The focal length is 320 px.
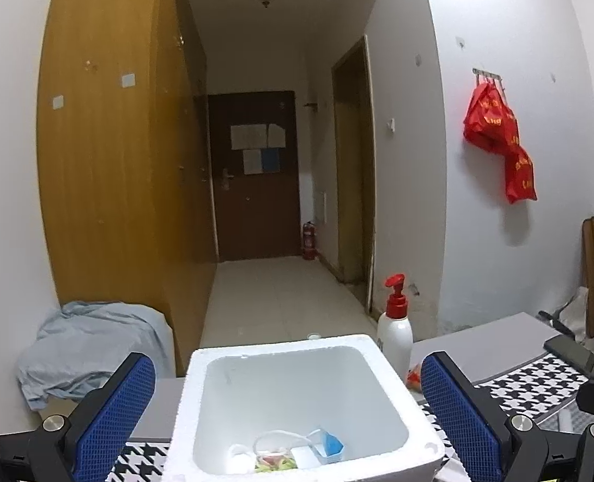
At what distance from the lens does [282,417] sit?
1.009 feet

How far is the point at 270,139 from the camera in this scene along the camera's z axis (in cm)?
369.0

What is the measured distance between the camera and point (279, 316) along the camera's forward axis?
238.1 centimetres

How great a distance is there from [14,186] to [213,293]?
211.8cm

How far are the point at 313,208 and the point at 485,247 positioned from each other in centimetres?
263.8

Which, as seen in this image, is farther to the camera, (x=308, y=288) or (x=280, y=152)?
(x=280, y=152)

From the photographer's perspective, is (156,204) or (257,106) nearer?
(156,204)

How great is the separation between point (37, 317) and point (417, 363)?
142.6 centimetres

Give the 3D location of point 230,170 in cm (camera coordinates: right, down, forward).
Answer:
(-78.1, -83.6, 368.2)

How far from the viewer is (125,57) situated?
3.502ft

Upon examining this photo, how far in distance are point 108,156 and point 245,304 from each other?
1.756 metres

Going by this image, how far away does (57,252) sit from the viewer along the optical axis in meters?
1.182

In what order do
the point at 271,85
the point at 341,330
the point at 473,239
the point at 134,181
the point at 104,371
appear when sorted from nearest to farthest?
the point at 104,371, the point at 134,181, the point at 473,239, the point at 341,330, the point at 271,85

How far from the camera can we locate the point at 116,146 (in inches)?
45.21

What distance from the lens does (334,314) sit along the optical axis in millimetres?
2394

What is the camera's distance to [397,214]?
184.4 centimetres

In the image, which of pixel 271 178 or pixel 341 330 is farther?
pixel 271 178

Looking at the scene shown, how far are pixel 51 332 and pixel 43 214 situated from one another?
1.756 feet

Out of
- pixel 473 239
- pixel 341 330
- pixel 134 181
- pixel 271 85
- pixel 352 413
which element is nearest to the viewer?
pixel 352 413

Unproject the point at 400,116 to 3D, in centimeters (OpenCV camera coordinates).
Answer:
(58.5, -70.7, 166.3)

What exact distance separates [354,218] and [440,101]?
1677mm

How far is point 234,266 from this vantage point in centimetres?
371.1

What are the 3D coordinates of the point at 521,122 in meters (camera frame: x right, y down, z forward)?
(1.207, -0.654, 1.334)
